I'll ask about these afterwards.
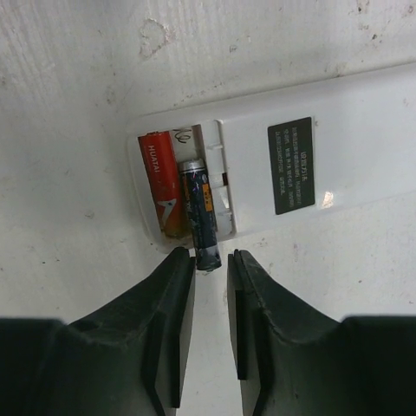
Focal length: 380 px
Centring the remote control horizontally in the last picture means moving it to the left.
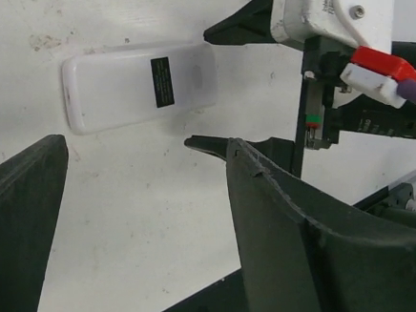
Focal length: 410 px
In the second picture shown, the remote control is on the left.
